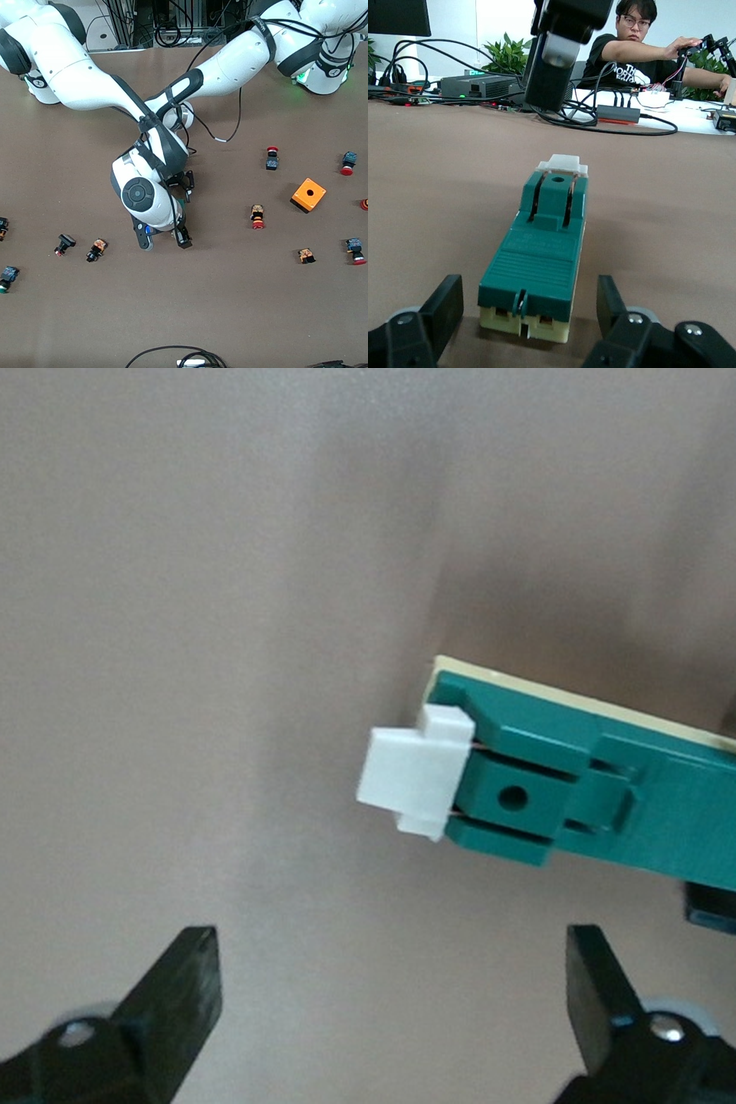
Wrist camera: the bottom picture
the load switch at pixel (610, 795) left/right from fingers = 0.065 meters right
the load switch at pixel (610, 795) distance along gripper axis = 0.045 meters
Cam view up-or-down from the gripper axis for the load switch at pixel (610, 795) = Up
